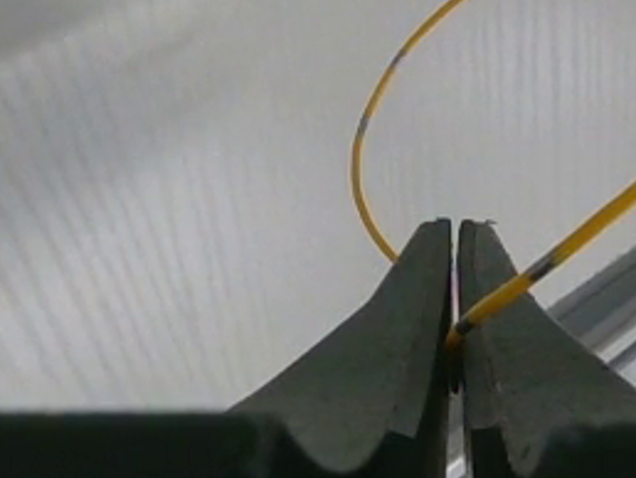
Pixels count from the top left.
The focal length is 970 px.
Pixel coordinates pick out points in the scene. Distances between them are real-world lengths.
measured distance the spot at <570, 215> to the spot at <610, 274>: 0.046 meters
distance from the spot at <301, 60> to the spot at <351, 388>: 0.129 meters
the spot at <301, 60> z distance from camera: 0.205 meters
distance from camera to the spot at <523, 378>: 0.085 meters
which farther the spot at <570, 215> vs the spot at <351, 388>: the spot at <570, 215>
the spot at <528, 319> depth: 0.101 meters
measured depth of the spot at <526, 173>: 0.270 meters
